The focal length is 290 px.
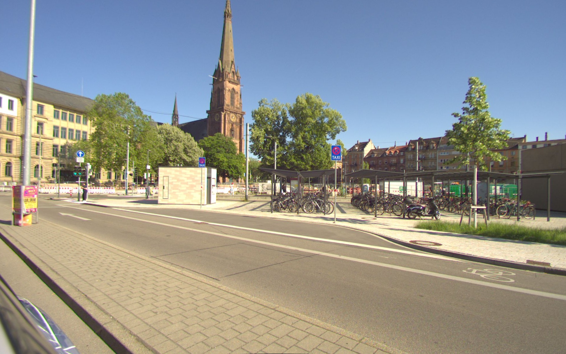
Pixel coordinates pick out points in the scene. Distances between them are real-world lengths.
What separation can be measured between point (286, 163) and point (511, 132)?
49.4 meters

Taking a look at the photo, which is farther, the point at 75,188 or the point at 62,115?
the point at 62,115

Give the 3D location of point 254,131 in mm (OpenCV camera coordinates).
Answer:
(-5142, -9206, 62173)

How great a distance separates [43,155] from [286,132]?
2159 inches

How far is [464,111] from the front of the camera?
11879 mm

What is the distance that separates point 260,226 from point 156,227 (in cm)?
382

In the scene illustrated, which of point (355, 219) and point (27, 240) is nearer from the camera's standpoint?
point (27, 240)

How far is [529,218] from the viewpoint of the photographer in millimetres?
16297

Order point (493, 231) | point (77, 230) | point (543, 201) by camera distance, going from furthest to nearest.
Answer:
1. point (543, 201)
2. point (493, 231)
3. point (77, 230)

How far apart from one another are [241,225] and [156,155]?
60622 millimetres

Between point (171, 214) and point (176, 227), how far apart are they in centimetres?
556

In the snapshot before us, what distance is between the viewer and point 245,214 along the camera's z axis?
53.0 feet

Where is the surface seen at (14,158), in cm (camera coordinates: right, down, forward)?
(-5555, -352, 6178)

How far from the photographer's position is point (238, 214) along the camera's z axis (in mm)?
15435

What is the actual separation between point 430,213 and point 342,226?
10444 mm

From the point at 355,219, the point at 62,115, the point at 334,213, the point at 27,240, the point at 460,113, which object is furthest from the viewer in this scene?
the point at 62,115

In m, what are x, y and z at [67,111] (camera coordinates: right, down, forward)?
(-51.38, -15.19, 71.58)

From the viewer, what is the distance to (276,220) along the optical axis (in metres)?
13.2

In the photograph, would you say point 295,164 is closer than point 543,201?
No

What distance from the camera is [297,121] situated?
60.1 meters

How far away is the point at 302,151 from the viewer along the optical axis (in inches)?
2528

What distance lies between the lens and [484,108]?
1126cm

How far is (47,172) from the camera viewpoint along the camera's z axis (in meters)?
66.6
